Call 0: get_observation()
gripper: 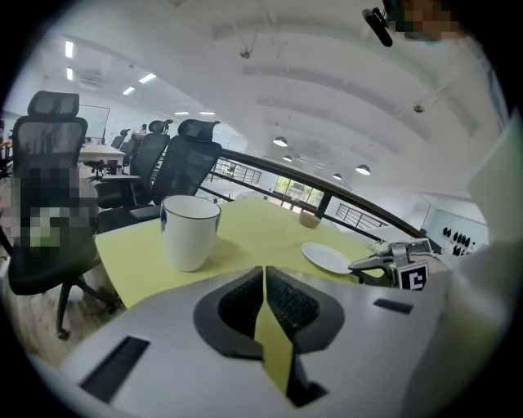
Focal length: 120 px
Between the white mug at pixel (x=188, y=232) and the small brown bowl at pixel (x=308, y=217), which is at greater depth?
The small brown bowl.

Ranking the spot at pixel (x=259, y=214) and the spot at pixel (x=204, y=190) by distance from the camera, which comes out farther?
The spot at pixel (x=204, y=190).

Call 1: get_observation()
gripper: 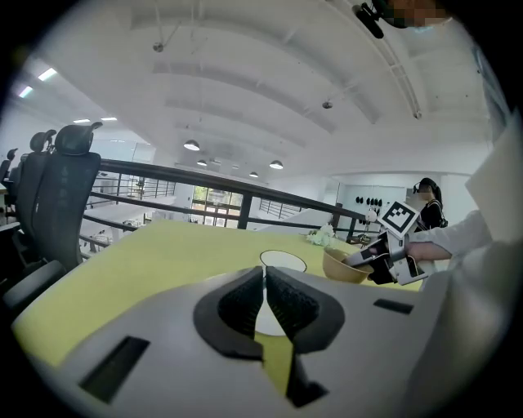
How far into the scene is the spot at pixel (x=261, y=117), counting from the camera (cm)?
Approximately 338.0 centimeters.

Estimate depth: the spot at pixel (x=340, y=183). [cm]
Approximately 459.1 centimeters.

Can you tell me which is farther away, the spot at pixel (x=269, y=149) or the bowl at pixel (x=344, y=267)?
The spot at pixel (x=269, y=149).

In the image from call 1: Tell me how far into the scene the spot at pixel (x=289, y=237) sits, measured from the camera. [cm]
Approximately 68.2 centimeters.

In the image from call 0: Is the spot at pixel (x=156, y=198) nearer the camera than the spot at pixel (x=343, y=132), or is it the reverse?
The spot at pixel (x=156, y=198).

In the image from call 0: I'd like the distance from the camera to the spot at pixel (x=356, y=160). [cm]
Approximately 432.1 centimeters.

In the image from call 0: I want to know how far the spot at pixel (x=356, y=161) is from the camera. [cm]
Approximately 435.1 centimeters.

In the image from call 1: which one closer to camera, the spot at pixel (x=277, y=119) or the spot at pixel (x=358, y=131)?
The spot at pixel (x=358, y=131).

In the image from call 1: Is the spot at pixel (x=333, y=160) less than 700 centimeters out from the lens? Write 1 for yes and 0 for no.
1

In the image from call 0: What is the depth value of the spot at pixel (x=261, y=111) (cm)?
Approximately 409.8 centimeters.

